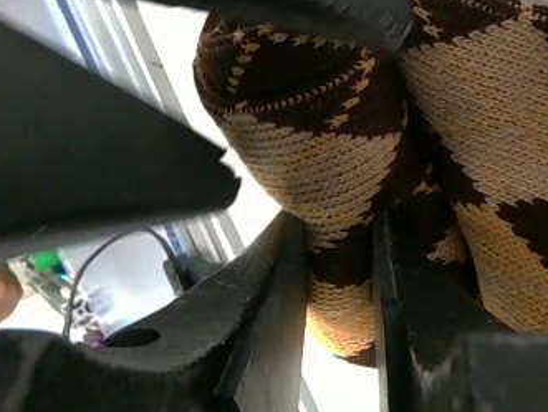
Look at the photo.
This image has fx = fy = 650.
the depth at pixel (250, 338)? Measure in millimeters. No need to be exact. Approximately 80 mm.
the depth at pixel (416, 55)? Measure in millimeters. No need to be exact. Approximately 118 mm.
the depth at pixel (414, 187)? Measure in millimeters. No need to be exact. Approximately 134 mm.
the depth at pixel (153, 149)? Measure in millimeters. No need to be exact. Approximately 120 mm.
